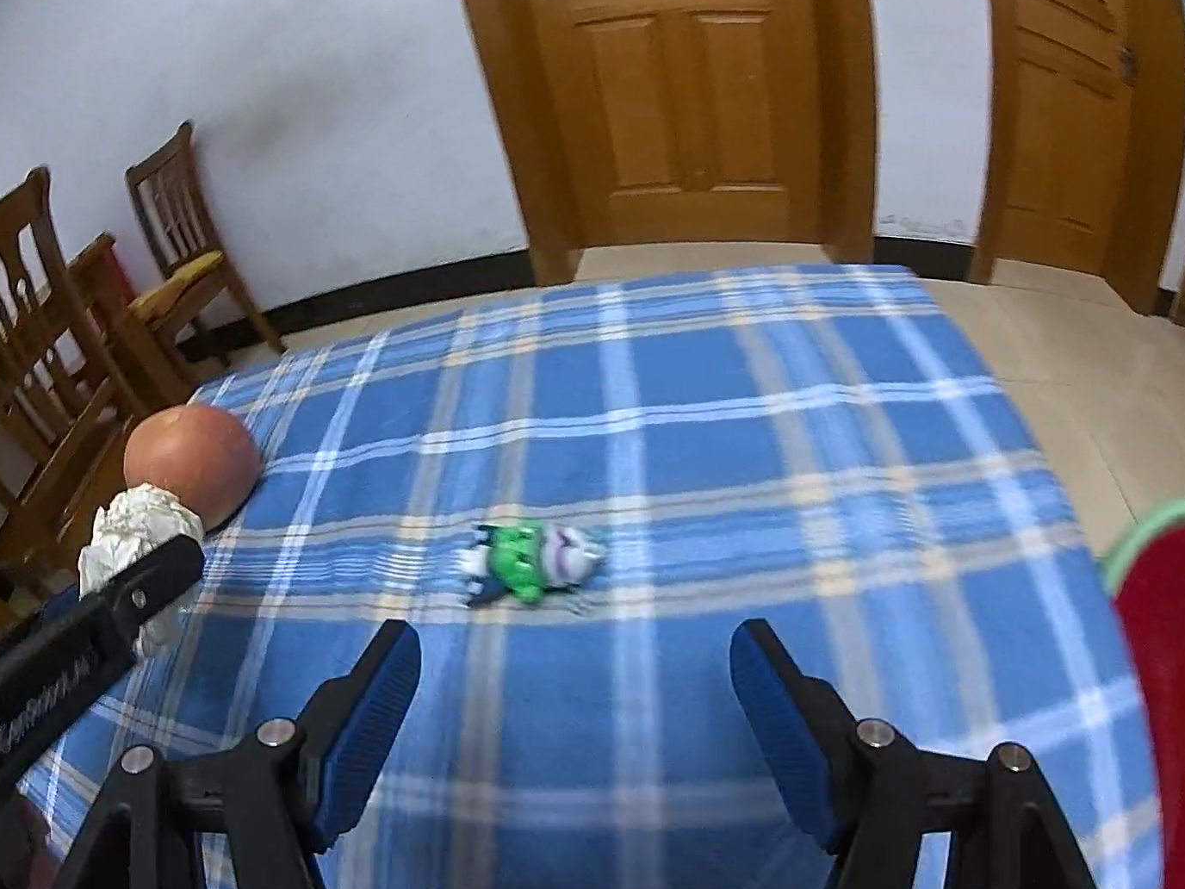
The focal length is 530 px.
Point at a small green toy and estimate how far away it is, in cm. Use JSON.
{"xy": [530, 558], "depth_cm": 16.5}
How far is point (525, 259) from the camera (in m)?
1.435
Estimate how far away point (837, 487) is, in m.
0.175
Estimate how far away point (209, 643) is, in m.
0.188
